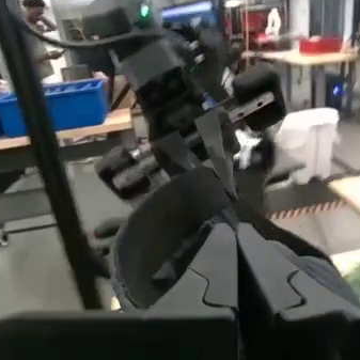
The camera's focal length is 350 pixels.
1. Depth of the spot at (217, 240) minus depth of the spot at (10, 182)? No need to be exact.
-2.6m.
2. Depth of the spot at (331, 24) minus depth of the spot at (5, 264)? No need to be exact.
2.2m.
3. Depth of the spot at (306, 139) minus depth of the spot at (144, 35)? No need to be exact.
2.8m.
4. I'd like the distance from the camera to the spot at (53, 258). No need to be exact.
2.4m from the camera.
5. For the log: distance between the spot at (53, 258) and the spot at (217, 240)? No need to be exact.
My estimate is 2.6m.
